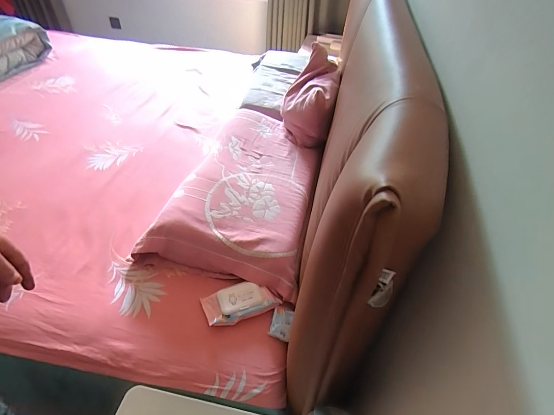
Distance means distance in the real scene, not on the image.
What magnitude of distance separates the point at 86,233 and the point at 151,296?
0.970 ft

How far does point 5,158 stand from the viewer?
113.1 centimetres

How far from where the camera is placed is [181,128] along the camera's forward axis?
4.158 feet

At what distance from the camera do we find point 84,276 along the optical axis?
2.614ft

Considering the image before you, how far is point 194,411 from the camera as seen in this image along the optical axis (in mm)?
624

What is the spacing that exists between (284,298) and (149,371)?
31.1 centimetres

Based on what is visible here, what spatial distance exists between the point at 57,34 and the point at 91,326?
2179mm

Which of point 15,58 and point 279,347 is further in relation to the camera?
point 15,58

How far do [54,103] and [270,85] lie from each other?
948 mm

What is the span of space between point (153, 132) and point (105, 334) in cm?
79.3

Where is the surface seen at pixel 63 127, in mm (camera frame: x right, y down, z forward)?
(-829, -312, 1269)

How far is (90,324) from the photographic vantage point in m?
0.709

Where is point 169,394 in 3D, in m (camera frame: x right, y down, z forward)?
(-0.208, 0.364, 0.635)

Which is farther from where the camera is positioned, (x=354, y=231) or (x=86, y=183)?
(x=86, y=183)

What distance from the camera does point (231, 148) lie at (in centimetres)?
98.9

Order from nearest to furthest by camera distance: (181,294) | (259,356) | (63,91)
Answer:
(259,356) → (181,294) → (63,91)

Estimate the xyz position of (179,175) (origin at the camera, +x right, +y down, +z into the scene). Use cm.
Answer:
(-30.8, -10.3, 103.8)

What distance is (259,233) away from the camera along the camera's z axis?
786 millimetres

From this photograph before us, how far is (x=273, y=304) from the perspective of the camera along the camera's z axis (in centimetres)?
73.4

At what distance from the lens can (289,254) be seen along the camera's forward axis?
76.8cm

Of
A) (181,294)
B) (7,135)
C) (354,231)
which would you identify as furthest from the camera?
(7,135)

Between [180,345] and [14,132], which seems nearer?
[180,345]

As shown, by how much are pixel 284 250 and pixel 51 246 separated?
0.615 m
